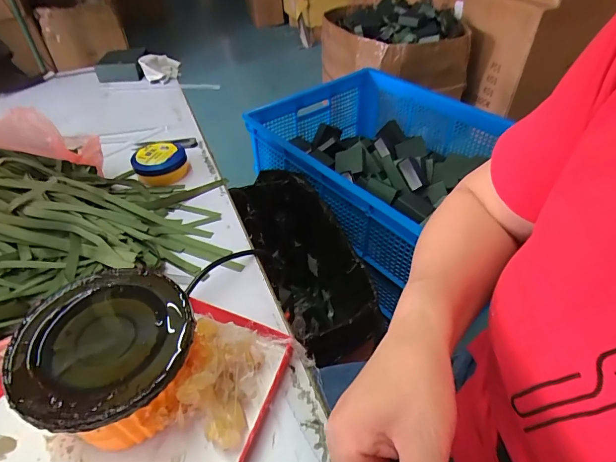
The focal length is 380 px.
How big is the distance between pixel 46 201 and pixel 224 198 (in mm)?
197

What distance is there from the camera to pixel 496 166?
0.334 meters

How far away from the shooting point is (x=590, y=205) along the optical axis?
21.7 centimetres

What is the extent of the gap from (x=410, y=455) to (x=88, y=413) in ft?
0.588

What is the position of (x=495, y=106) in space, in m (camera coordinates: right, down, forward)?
(0.871, -0.581, 1.792)

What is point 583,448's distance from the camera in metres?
0.196

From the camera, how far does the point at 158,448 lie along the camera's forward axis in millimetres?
265

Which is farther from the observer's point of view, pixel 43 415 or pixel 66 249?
pixel 66 249

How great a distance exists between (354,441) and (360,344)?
56.3cm

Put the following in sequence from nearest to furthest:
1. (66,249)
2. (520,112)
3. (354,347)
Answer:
(66,249)
(354,347)
(520,112)

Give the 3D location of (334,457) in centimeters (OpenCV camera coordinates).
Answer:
(1.4, 12.1, 20.2)

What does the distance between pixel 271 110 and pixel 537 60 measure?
116.2cm

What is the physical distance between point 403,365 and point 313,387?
11.4 cm

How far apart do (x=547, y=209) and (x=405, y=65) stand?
58.17 inches

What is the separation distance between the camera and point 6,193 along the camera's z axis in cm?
41.3

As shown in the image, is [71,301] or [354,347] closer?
[71,301]

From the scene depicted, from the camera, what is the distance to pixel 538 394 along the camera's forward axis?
219 mm

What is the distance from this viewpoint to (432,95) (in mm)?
1515

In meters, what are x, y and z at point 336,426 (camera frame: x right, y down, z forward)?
(0.015, 0.108, 0.208)

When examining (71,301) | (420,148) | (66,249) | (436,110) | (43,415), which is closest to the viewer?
(43,415)

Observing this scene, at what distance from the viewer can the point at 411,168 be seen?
1072 millimetres

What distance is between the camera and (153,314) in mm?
265

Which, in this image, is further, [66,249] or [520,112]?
[520,112]
